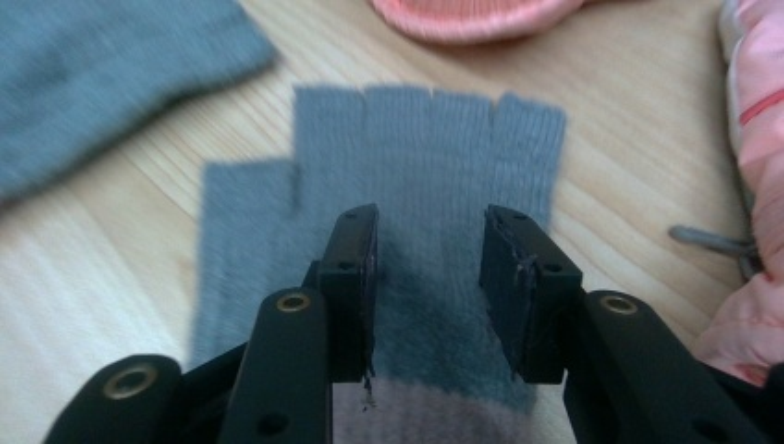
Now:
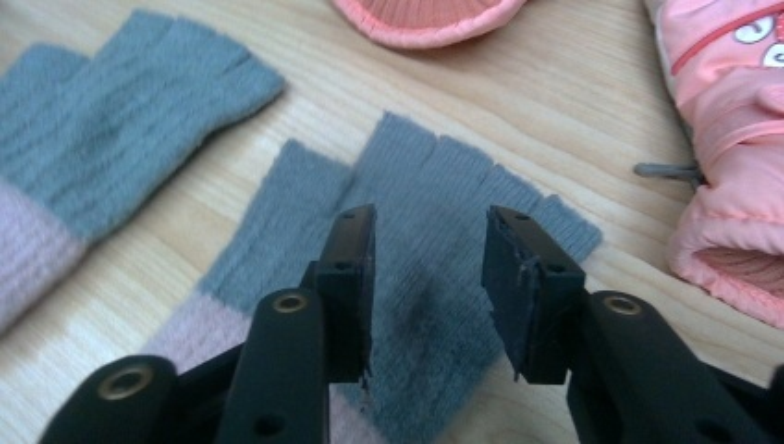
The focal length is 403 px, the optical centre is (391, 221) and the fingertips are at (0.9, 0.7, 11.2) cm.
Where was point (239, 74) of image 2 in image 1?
[225, 35]
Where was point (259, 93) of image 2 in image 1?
[242, 61]
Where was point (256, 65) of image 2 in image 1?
[247, 29]
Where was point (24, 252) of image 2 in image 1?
out of view
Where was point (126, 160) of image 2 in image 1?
[69, 111]
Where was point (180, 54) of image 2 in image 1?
[166, 1]
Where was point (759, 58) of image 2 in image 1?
out of view
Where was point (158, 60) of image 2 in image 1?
[139, 3]
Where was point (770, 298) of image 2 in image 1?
out of view
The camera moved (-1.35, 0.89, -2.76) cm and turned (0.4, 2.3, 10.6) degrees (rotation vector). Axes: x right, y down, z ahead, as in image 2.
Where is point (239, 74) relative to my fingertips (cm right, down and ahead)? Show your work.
Same point in image 1: (225, 35)
Lens distortion: small
With the camera's turn undone = (225, 35) rotated by (-0.4, -2.3, -10.6) degrees = (174, 71)
Disparity in x = 174 - 239 = -65 px
Pixels from centre = 174 - 391 = -217 px
Depth = (focal length * move right - pixels from centre * move ahead) / disparity = (403 * (-1.35) - (-217) * (-2.76)) / (-65) = (-544.05 - 598.92) / (-65) = -1142.97 / (-65) = 17.6 cm
Right of the camera = (x - centre x) * depth / focal length = (239 - 391) * 17.6 / 403 = -6.6 cm
Down from the camera = (y - centre y) * depth / focal length = (74 - 221) * 17.6 / 403 = -6.4 cm
Offset = (right, down, depth) - fingertips = (-6.6, -6.4, 17.6) - (0.9, 0.7, 11.2) = (-7.5, -7.1, 6.4) cm
Between the fingers? no
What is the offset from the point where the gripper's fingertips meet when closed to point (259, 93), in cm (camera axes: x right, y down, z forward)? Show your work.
Same point in image 1: (242, 61)
Lens distortion: small
With the camera's turn undone = (242, 61) rotated by (-0.4, -2.3, -10.6) degrees = (197, 94)
Disparity in x = 197 - 259 = -62 px
Pixels from centre = 197 - 391 = -194 px
Depth = (focal length * move right - pixels from centre * move ahead) / disparity = (403 * (-1.35) - (-194) * (-2.76)) / (-62) = (-544.05 - 535.44) / (-62) = -1079.49 / (-62) = 17.4 cm
Right of the camera = (x - centre x) * depth / focal length = (259 - 391) * 17.4 / 403 = -5.7 cm
Down from the camera = (y - centre y) * depth / focal length = (93 - 221) * 17.4 / 403 = -5.5 cm
Offset = (right, down, depth) - fingertips = (-5.7, -5.5, 17.4) - (0.9, 0.7, 11.2) = (-6.6, -6.2, 6.2) cm
Between the fingers? no
